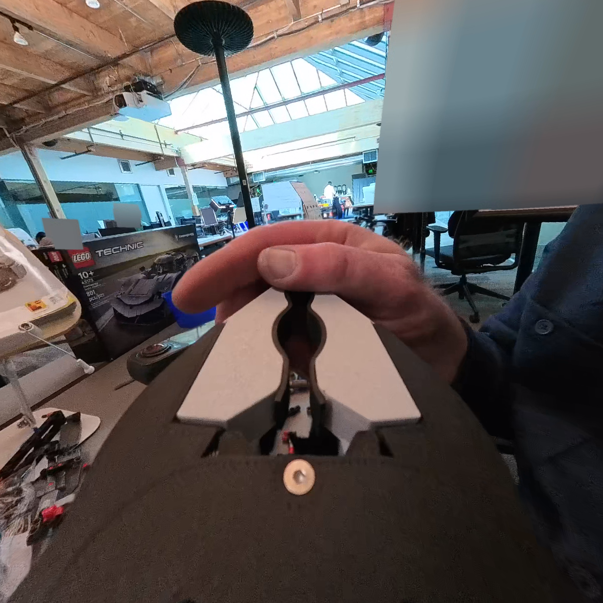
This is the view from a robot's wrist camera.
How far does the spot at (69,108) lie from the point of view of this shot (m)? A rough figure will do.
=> 4.58 m
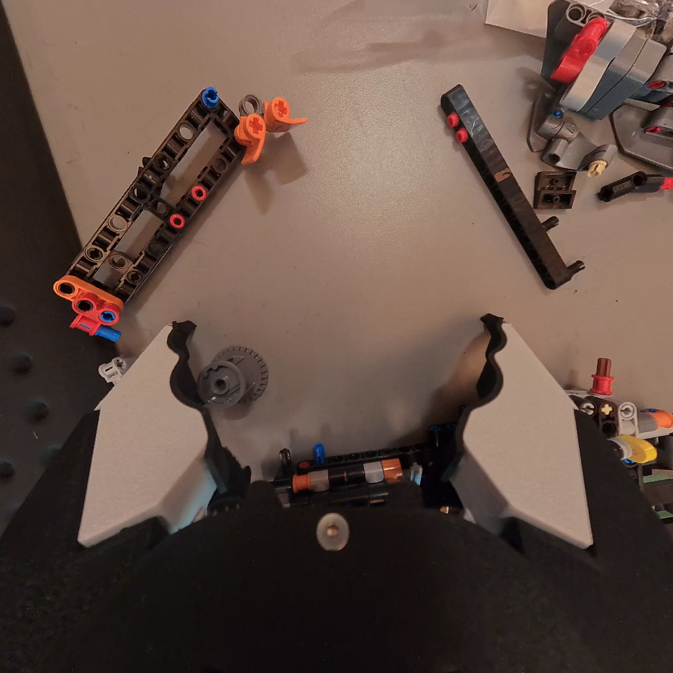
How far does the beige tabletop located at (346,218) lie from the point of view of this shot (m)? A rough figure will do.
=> 0.14 m
